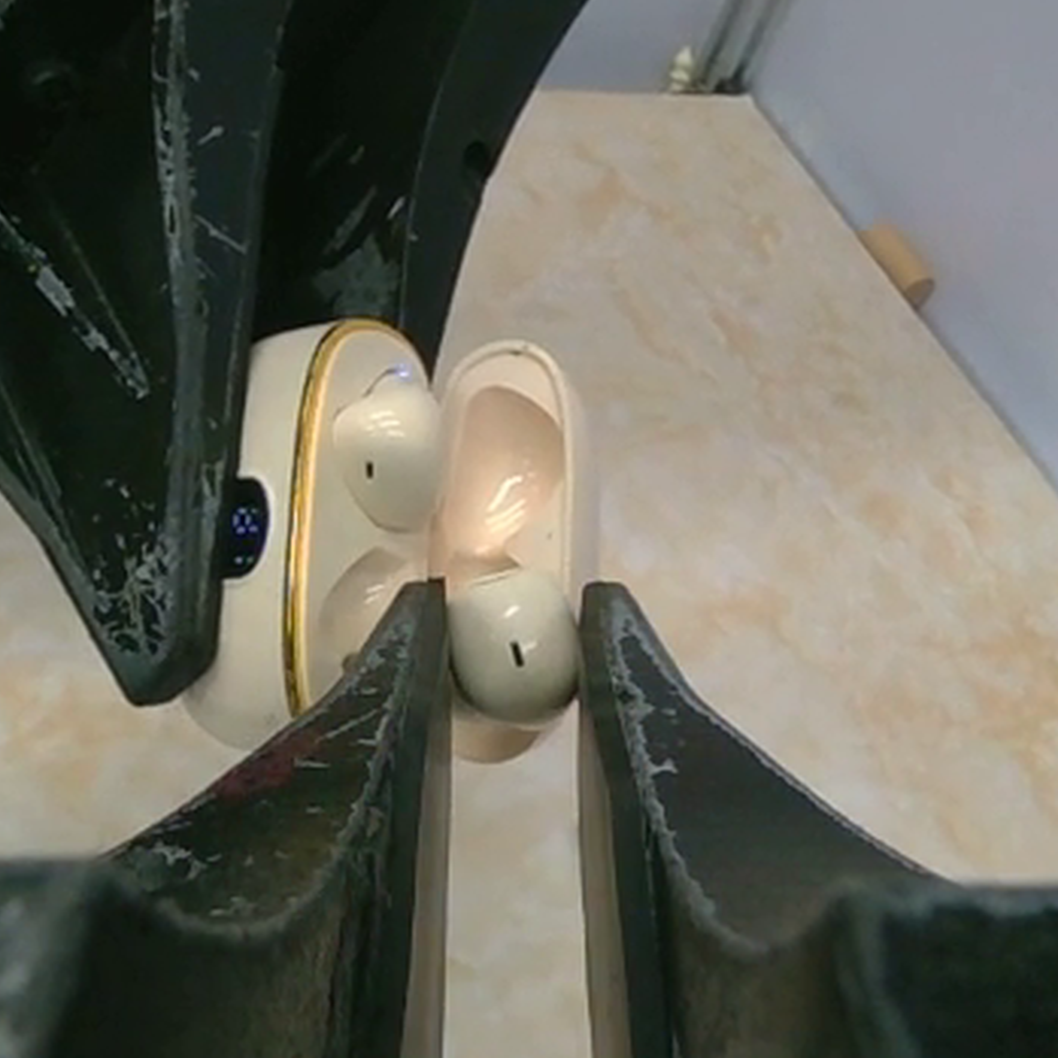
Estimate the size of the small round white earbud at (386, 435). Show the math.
Actual size ~ 1.8 cm
Opposite edges: (386, 377), (386, 525)
Size in the image = 525 - 377 = 148 px
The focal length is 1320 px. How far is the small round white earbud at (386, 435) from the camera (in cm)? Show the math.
Depth = focal length * actual size / size in the image = 1320 * 1.8 / 148 = 16.1 cm
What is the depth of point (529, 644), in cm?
14.0
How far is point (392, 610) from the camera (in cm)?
13.1
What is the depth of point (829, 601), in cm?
57.0
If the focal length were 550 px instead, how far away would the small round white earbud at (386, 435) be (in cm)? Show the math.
Depth = focal length * actual size / size in the image = 550 * 1.8 / 148 = 6.7 cm
